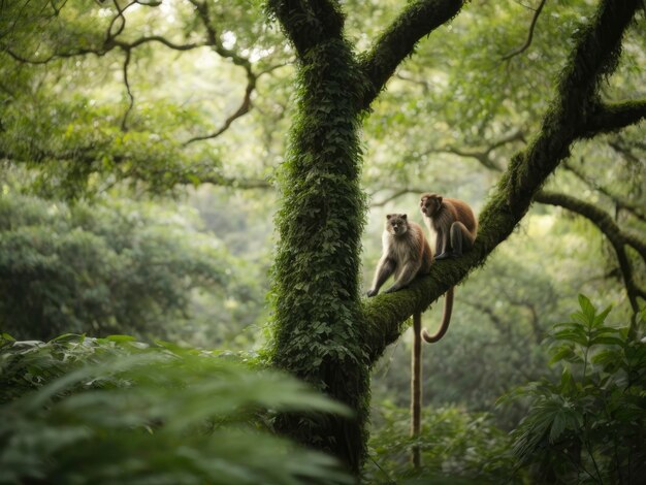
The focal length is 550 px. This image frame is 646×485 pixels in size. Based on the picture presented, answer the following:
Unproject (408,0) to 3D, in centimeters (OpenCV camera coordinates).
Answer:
(78, -221, 504)

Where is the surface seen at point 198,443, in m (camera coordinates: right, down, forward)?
(-0.39, 0.64, 1.75)

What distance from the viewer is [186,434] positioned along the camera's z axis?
3.01 metres

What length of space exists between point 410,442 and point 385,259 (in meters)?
2.01

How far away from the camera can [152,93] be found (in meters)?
11.5

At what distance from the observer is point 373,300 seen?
15.3 ft

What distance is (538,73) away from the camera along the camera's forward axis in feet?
30.6

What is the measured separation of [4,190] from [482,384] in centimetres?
1222

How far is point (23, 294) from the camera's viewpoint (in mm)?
12055

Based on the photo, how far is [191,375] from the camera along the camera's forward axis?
82.9 inches

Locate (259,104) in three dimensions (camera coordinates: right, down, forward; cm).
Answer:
(-130, -283, 1131)

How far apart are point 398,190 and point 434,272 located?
6.82m

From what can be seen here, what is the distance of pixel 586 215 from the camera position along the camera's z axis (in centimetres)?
814

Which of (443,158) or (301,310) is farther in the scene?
(443,158)

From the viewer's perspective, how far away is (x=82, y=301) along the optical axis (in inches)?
500

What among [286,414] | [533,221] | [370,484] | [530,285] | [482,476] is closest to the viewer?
[286,414]

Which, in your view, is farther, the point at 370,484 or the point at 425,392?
the point at 425,392

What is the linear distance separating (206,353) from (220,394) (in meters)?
2.11

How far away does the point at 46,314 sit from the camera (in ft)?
39.4

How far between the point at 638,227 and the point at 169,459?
1177 cm

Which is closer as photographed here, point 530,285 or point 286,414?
point 286,414

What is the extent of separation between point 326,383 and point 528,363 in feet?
37.7

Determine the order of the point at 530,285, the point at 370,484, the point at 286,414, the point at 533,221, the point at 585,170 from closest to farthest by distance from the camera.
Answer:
the point at 286,414 < the point at 370,484 < the point at 585,170 < the point at 530,285 < the point at 533,221
